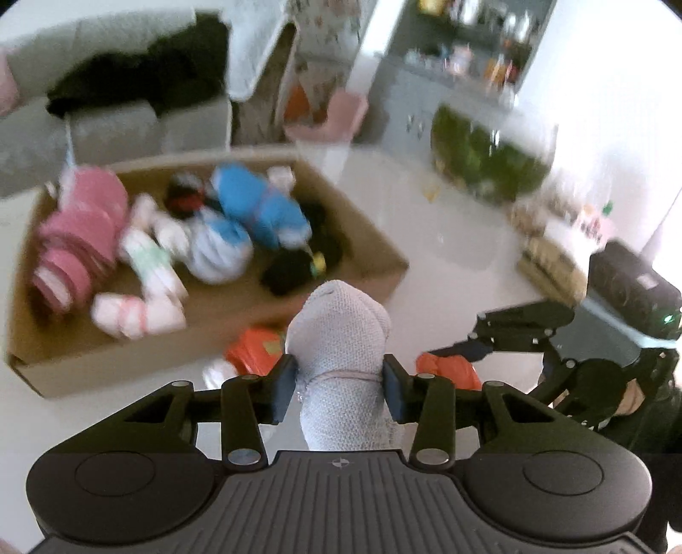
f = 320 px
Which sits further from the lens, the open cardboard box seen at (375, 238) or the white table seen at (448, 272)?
the white table
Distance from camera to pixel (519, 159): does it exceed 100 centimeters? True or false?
false
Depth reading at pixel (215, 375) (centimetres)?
18.3 centimeters
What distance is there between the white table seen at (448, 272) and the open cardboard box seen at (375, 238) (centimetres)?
13.1 centimeters
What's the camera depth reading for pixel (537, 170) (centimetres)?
56.8 centimeters
